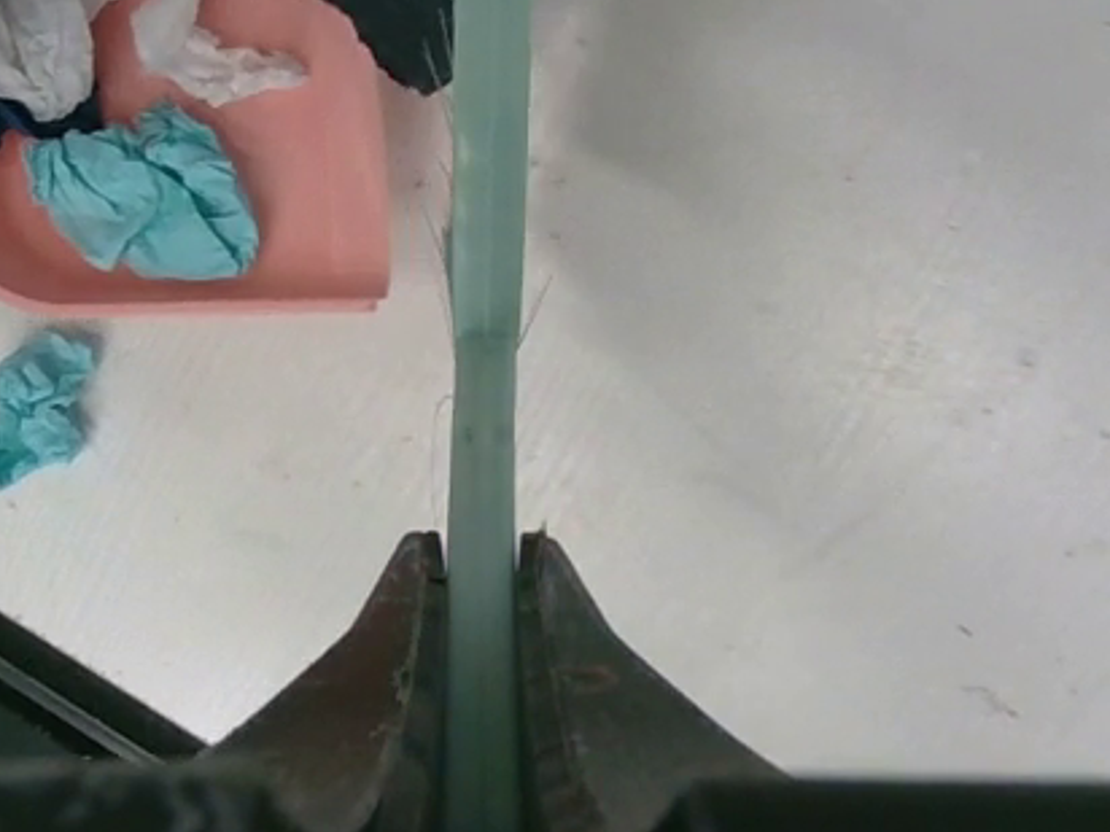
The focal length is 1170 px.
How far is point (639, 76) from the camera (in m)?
0.332
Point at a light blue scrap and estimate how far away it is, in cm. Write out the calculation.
Pixel: (136, 187)
Edge pixels: (61, 231), (239, 179)
Apparent size = sqrt((239 - 61)**2 + (231 - 179)**2) = 185 px
Physical size ~ 5.5 cm
Depth = focal length * physical size / apparent size = 1170 * 5.5 / 185 = 34.8 cm
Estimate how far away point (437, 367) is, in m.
0.365
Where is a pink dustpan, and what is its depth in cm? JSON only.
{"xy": [300, 133], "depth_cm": 35.2}
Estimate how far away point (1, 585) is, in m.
0.420
